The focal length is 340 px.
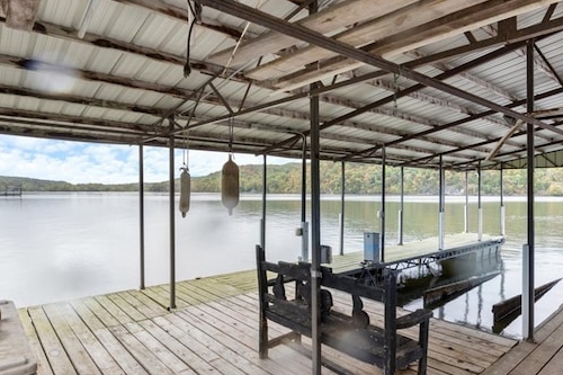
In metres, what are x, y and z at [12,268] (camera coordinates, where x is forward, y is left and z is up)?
(10.26, 8.32, -2.52)

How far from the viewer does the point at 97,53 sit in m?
3.59

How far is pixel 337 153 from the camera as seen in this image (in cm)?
930

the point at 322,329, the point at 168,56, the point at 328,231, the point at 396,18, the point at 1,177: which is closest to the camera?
the point at 396,18

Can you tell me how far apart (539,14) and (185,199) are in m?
4.96

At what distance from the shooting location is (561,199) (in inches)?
1361

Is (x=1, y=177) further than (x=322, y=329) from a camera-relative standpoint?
Yes

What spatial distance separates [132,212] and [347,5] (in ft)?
107

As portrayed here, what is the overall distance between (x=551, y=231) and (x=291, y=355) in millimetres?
24440

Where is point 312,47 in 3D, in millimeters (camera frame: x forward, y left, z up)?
(2102, -186, 849)

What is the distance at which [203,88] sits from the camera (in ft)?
13.7

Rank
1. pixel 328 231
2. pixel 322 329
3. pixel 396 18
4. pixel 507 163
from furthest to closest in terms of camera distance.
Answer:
pixel 328 231 > pixel 507 163 > pixel 322 329 > pixel 396 18

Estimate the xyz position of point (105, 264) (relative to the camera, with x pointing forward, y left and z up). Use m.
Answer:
(10.97, 5.79, -2.52)

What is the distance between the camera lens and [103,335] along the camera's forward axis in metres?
3.98

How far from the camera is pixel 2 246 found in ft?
44.2

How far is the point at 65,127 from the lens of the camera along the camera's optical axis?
5.20 m

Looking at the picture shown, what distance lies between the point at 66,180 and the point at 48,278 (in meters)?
27.9

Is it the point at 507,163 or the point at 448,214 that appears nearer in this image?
the point at 507,163

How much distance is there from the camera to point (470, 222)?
921 inches

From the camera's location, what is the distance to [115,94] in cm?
450

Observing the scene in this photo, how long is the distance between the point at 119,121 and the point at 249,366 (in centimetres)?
417

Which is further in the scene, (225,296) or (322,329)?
(225,296)

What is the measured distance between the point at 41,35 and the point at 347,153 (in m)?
7.44
